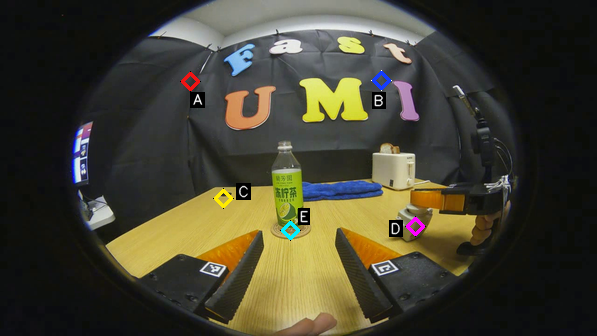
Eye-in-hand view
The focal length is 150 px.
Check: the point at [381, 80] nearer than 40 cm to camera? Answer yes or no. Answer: No.
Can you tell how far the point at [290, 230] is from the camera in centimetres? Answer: 27.9
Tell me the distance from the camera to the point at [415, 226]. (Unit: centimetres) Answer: 17.2
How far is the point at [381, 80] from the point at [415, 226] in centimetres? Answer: 88.6
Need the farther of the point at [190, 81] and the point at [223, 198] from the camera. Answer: point at [190, 81]
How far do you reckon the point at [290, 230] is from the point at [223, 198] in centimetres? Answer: 36.8
